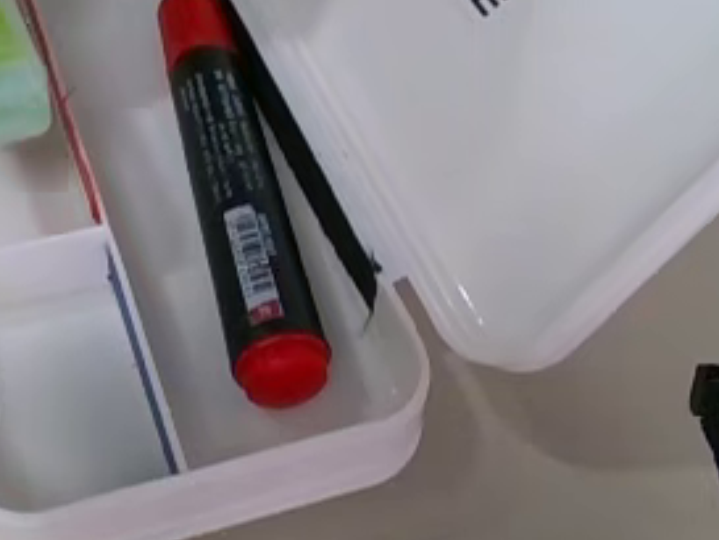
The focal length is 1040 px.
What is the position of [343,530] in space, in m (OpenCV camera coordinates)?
(-0.003, 0.044, 0.175)

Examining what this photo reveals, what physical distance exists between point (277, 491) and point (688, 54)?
0.092 m

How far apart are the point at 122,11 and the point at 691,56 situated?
0.163 m

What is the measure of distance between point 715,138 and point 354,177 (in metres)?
0.079

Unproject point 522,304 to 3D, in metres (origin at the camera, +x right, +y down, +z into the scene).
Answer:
(0.026, 0.006, 0.169)

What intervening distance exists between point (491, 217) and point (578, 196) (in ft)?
0.062

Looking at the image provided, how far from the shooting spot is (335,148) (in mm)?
217

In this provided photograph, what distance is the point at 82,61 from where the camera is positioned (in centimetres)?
25.5

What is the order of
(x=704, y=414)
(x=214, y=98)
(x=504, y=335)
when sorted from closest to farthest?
(x=704, y=414) < (x=504, y=335) < (x=214, y=98)

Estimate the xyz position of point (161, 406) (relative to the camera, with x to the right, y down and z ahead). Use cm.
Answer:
(-3.4, 2.4, 17.6)

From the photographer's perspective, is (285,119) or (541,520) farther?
(285,119)

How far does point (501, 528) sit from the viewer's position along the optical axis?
178 mm

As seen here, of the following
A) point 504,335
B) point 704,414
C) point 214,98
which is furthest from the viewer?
point 214,98

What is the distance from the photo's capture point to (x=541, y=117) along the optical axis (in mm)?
176

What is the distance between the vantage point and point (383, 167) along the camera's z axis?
0.686ft

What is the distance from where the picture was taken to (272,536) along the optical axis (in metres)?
0.174

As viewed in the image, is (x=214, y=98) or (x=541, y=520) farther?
(x=214, y=98)

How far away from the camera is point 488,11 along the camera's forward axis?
0.631 ft

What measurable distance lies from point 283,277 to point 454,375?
3.8cm

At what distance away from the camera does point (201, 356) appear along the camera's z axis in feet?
0.648

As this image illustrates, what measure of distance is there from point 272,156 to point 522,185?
7.8 cm

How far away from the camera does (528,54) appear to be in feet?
0.597

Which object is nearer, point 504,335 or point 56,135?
point 504,335
